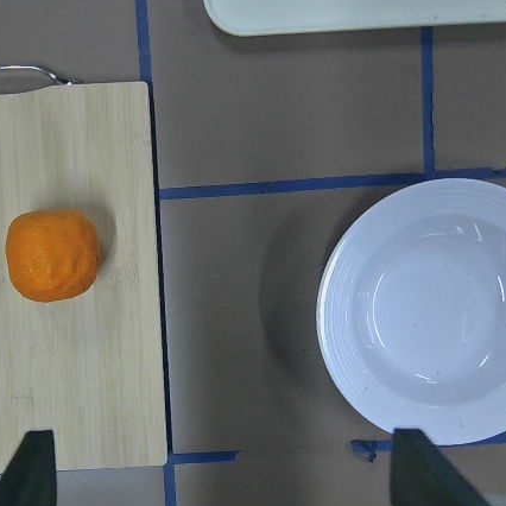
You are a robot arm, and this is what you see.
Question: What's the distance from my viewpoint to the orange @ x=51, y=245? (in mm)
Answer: 410 mm

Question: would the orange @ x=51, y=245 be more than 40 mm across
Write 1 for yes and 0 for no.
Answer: 1

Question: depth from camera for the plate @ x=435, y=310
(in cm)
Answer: 48.6 cm

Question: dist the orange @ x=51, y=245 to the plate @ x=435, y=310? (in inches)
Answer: 13.2 in

